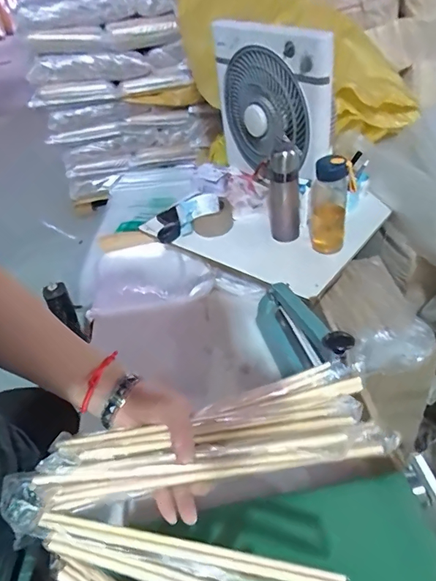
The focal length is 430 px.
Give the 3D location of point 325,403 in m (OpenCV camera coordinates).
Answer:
(0.095, 0.100, 0.375)

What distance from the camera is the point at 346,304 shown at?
38.87 inches

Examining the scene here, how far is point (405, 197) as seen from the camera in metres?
1.09

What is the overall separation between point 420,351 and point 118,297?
2.369ft

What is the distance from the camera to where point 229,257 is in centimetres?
118.3

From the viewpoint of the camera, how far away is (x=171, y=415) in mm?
363

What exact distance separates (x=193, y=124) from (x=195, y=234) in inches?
57.16

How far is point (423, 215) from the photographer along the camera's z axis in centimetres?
103.1

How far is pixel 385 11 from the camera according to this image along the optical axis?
5.655 ft

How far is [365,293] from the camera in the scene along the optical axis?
0.97 meters

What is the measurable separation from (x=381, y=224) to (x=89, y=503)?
41.81 inches

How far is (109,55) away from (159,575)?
2.08m

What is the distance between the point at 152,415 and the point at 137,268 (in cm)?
91.2

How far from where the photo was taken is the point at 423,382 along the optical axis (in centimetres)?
100.7

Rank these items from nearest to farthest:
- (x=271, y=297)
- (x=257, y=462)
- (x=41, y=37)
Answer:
(x=257, y=462) < (x=271, y=297) < (x=41, y=37)

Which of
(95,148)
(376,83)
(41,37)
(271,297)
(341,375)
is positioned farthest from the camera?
(95,148)

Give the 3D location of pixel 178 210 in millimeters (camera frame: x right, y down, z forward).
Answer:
(-106, -213, 1129)

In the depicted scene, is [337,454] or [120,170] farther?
[120,170]

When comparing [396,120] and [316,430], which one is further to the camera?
[396,120]

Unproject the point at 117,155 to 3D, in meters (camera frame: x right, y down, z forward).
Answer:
(-0.536, -0.720, 2.267)

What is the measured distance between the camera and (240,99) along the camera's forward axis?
3.710ft

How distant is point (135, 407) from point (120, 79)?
194.5 centimetres

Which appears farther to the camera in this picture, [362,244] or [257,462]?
[362,244]
